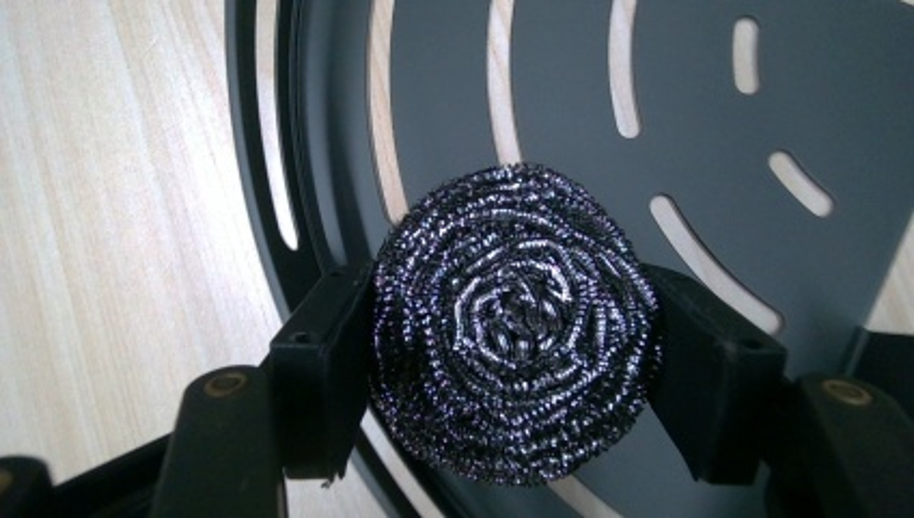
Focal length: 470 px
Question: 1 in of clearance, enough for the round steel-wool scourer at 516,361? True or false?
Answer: False

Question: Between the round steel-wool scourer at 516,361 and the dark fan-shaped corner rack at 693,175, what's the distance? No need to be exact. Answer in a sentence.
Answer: The straight-line distance between the round steel-wool scourer at 516,361 and the dark fan-shaped corner rack at 693,175 is 4 in.

